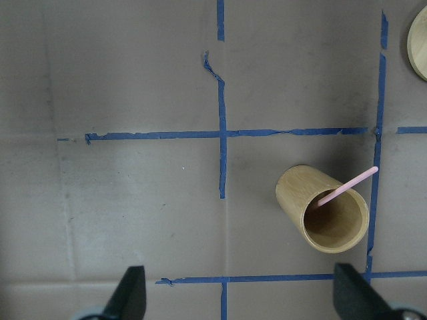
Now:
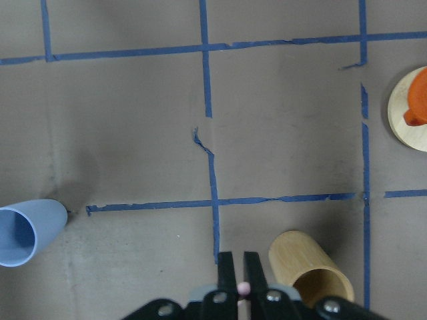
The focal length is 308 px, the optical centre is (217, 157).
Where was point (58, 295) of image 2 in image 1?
[54, 228]
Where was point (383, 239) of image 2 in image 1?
[392, 176]
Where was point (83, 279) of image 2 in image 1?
[81, 212]
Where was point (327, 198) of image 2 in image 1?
[339, 132]
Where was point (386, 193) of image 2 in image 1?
[399, 128]
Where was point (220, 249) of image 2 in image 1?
[226, 183]
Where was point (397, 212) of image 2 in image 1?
[408, 149]
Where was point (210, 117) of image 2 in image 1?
[222, 40]
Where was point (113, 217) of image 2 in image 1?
[114, 147]
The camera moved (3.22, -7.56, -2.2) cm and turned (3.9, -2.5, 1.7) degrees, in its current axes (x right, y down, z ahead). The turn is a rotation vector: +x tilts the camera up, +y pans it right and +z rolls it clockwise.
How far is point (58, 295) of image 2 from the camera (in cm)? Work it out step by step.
In image 1: (54, 228)
Lens distortion: small
Corrected for the turn = (54, 228) rotated by (-3.9, 2.5, -1.7) degrees = (70, 253)
Shift in y = 253 - 295 = -42 px
Pixels from centre = 253 - 157 = 96 px
Depth = (focal length * move down - pixels from centre * move ahead) / shift = (308 * (-7.56) - 96 * (-2.2)) / (-42) = (-2328.48 - (-211.2)) / (-42) = -2117.28 / (-42) = 50.4 cm
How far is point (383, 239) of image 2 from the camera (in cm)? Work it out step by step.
In image 1: (392, 176)
Lens distortion: small
Corrected for the turn = (392, 176) rotated by (-3.9, 2.5, -1.7) degrees = (412, 192)
Shift in y = 192 - 239 = -47 px
Pixels from centre = 192 - 157 = 35 px
Depth = (focal length * move down - pixels from centre * move ahead) / shift = (308 * (-7.56) - 35 * (-2.2)) / (-47) = (-2328.48 - (-77)) / (-47) = -2251.48 / (-47) = 47.9 cm
